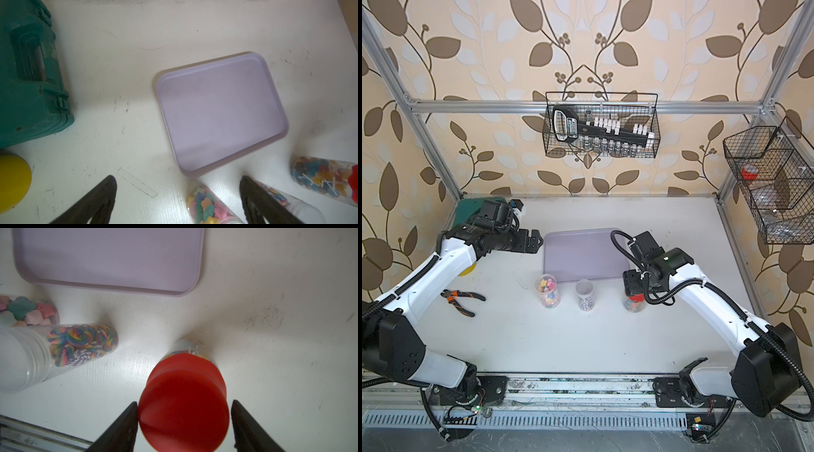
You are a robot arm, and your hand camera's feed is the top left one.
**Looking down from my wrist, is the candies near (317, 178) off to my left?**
No

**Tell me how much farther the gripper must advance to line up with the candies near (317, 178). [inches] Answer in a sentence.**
The forward offset of the candies near (317, 178) from the gripper's fingertips along the gripper's axis is 4.4 in.

